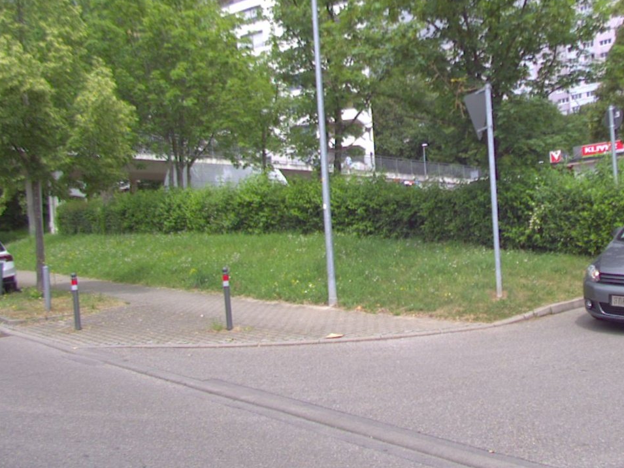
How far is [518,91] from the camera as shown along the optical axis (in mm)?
12536

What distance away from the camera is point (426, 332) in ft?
27.6

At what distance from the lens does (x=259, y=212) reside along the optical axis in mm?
19184

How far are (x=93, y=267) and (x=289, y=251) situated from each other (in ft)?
25.7

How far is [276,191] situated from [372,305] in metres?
9.08

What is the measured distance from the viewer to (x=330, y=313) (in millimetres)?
10562

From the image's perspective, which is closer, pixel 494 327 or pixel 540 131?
pixel 494 327

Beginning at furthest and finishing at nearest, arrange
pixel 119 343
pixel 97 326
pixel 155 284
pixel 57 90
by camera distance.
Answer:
pixel 155 284
pixel 57 90
pixel 97 326
pixel 119 343

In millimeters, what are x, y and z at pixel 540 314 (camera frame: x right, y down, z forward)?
(3110, 1076, 8609)

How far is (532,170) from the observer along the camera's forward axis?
492 inches

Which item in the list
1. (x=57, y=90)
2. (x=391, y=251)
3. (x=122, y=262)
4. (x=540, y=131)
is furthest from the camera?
(x=122, y=262)

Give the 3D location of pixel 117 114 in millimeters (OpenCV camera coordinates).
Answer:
(-3724, -2242, 13179)

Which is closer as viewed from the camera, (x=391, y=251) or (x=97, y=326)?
(x=97, y=326)

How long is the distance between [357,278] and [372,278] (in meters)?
0.30

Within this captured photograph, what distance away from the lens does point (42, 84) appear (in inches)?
503

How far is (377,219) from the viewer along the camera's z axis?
15.5m

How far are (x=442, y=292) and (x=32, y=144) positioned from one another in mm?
8980

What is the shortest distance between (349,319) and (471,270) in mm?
2554

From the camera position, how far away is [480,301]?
9.39 meters

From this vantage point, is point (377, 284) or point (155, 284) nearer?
point (377, 284)

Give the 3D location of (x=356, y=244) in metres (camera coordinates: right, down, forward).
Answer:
(1.03, 0.24, 14.78)

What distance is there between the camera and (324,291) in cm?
1149

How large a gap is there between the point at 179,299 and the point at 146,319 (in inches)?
95.2
